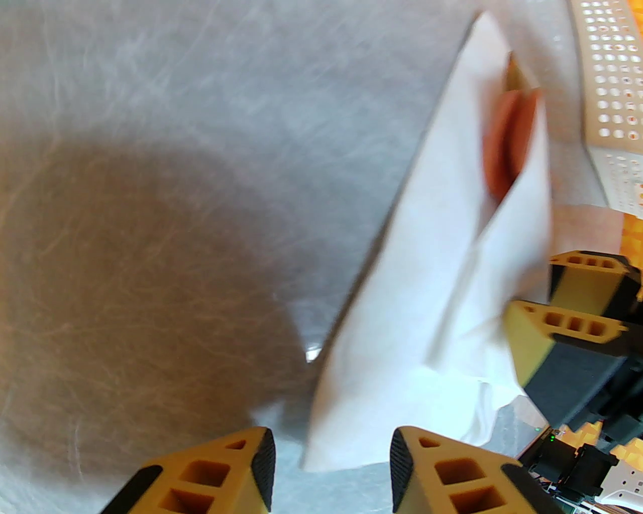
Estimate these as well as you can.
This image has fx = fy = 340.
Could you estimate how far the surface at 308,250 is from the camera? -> Roughly 9.1 cm.
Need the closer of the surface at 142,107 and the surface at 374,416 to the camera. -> The surface at 142,107, I think.
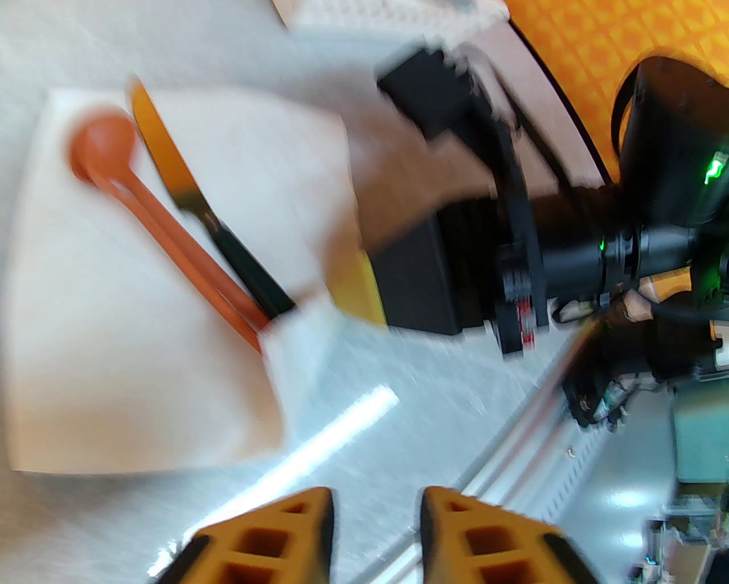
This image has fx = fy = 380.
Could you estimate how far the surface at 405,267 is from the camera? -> Roughly 16.8 cm.
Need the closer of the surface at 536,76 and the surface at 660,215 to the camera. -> The surface at 660,215, I think.
